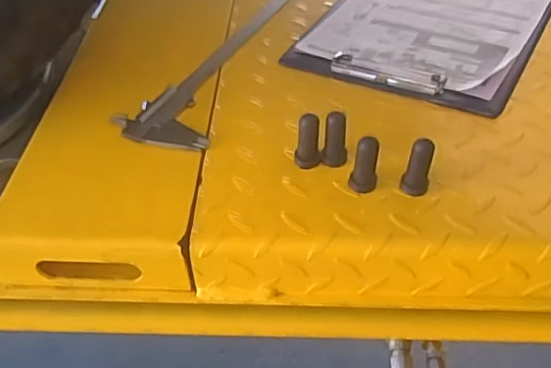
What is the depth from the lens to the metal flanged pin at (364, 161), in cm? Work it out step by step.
Edge pixels: (370, 136), (360, 194)
Real span across the view ~ 4.7 cm
Apparent span = sqrt((370 - 360)**2 + (194 - 136)**2) = 59 px
Focal length ~ 590 px
Distance from the camera = focal length * real span / apparent span = 590 * 4.7 / 59 = 47.0 cm
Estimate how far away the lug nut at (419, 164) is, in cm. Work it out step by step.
Edge pixels: (422, 138), (412, 197)
Real span across the view ~ 4.8 cm
Apparent span = sqrt((422 - 412)**2 + (197 - 138)**2) = 60 px
Distance from the camera = focal length * real span / apparent span = 590 * 4.8 / 60 = 47.2 cm
